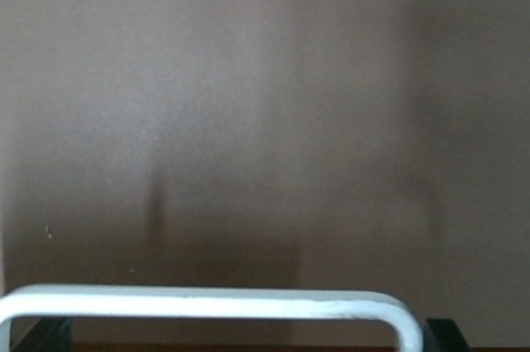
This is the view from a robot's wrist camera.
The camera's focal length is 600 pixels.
(1) Let me know the depth of the handle. (in mm) Leave out the unit.
Solution: 199
(2) Compared with the jaws, is the handle on the left or the right?
Solution: left
